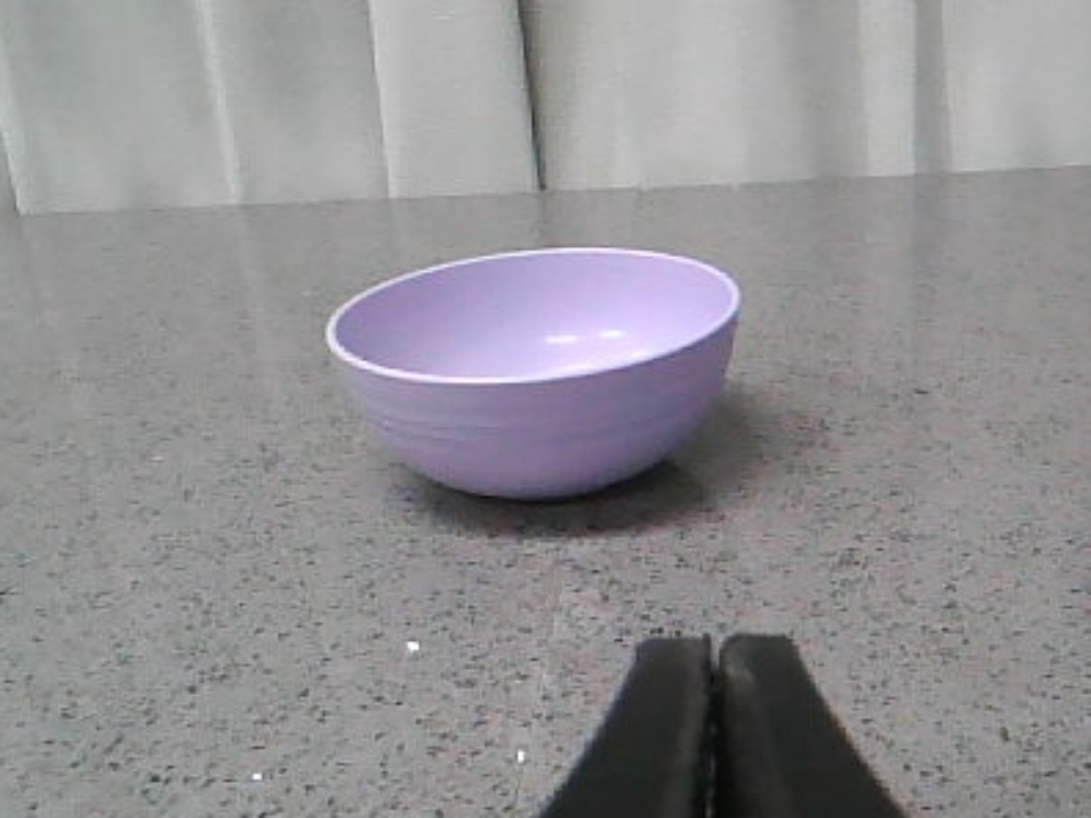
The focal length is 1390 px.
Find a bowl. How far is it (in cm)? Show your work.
Pixel: (472, 397)
Opposite edges: (343, 373), (723, 373)
Size in the image = 723 - 343 = 380 px
Real size ≈ 11.3 cm
Depth = focal length · real size / size in the image = 1390 · 11.3 / 380 = 41.3 cm
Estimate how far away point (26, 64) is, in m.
0.831
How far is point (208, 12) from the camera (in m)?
0.819
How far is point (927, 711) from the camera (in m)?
0.330
